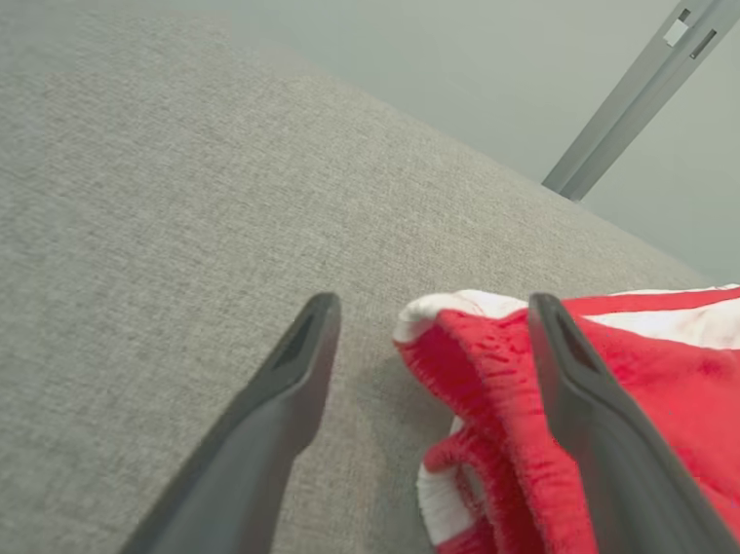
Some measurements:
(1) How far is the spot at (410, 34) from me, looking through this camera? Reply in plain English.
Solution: In this image, the depth of the spot at (410, 34) is roughly 56.5 cm.
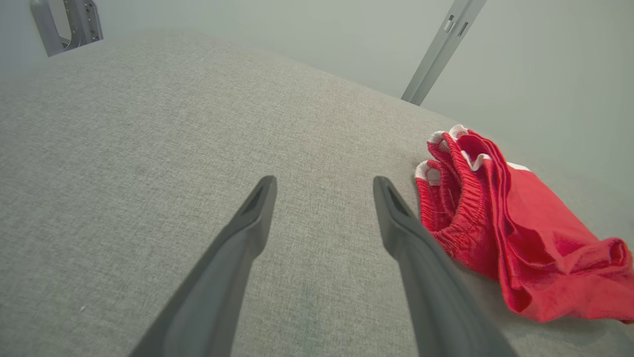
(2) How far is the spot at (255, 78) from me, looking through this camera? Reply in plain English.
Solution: In this image, the depth of the spot at (255, 78) is roughly 30.2 cm.
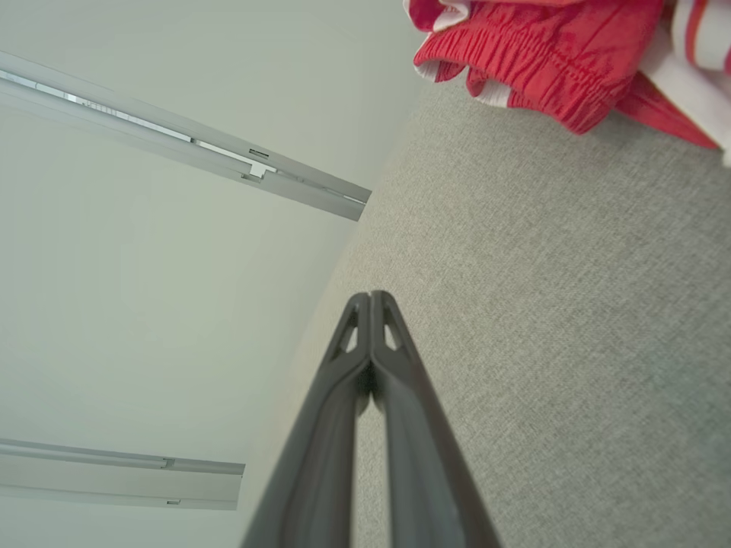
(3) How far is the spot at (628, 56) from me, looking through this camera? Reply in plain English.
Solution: In this image, the depth of the spot at (628, 56) is roughly 12.2 cm.
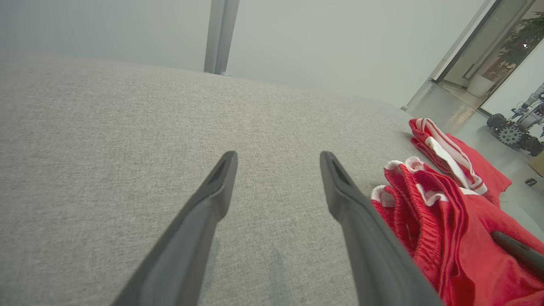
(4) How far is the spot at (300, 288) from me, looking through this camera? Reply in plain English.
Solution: In this image, the depth of the spot at (300, 288) is roughly 14.0 cm.
